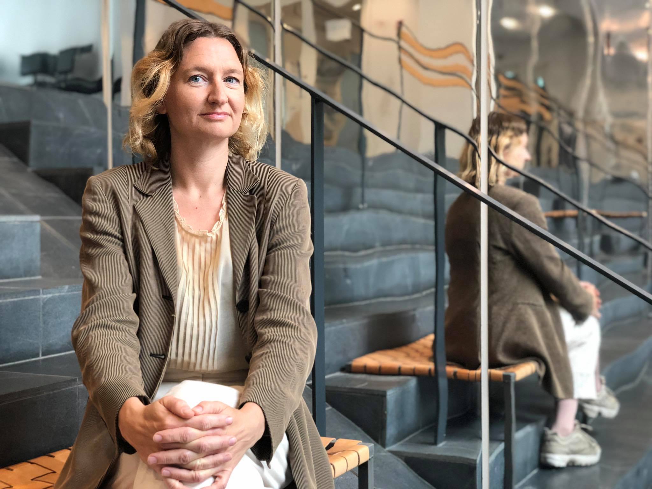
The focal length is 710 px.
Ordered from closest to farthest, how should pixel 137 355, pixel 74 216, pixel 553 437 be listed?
1. pixel 137 355
2. pixel 553 437
3. pixel 74 216

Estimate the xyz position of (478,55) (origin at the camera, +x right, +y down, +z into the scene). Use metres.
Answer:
(0.49, -0.61, 2.28)

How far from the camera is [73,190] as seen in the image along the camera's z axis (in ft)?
9.96

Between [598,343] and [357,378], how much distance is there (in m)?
0.82

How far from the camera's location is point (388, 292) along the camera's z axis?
2520mm

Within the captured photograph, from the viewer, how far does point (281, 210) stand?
138 centimetres

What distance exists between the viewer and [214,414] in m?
1.08

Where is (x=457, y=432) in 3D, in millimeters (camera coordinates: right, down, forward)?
(408, 581, 2188)

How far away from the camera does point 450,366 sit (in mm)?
2227

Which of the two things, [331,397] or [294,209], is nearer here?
[294,209]

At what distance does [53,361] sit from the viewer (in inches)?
77.3

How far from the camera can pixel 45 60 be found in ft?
11.9

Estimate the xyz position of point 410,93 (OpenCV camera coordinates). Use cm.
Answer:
(29, -52, 245)

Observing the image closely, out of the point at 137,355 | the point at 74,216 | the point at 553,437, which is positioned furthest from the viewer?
the point at 74,216

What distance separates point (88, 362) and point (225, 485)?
32cm

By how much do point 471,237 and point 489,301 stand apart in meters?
0.21

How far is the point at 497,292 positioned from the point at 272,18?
53.8 inches

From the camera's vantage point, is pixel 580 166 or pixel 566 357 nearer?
pixel 566 357

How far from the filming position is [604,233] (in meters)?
3.08

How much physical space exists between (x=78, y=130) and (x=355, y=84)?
144 cm

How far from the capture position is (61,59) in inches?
141

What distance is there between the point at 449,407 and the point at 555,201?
3.40 ft

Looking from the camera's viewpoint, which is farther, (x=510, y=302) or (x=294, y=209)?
(x=510, y=302)
